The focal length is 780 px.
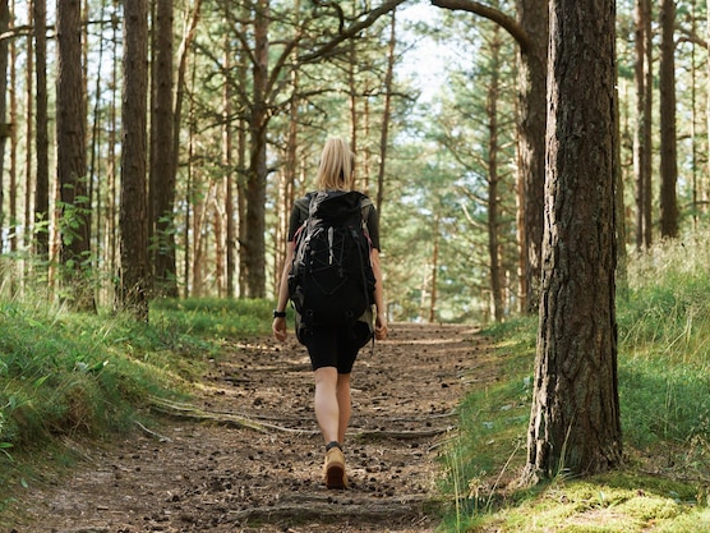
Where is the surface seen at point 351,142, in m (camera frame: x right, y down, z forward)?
(-0.13, -5.25, 33.16)

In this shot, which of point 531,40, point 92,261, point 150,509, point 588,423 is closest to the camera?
point 588,423

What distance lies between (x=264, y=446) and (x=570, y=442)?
333 centimetres

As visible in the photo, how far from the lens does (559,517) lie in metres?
3.83

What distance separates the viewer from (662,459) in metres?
4.59

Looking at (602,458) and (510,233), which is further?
(510,233)

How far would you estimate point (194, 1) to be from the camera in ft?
66.6

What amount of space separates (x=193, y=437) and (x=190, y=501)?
5.94ft

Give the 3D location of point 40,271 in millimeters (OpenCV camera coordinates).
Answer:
(-3935, 64, 9827)

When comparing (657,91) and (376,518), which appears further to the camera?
(657,91)

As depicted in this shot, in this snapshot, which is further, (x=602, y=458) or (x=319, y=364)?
(x=319, y=364)

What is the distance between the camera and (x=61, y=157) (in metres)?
10.9

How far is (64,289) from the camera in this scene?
359 inches

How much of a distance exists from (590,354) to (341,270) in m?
1.71

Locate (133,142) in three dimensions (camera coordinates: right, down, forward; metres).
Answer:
(-3.03, -1.69, 10.73)

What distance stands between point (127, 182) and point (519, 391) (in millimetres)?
6324

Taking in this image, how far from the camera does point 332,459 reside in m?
5.13

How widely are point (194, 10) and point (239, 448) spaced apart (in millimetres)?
15644

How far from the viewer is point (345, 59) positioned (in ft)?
59.9

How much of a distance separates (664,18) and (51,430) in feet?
50.0

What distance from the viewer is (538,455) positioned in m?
4.43

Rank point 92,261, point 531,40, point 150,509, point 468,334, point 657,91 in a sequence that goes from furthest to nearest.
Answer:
point 657,91, point 468,334, point 531,40, point 92,261, point 150,509

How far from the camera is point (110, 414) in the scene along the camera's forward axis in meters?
6.70
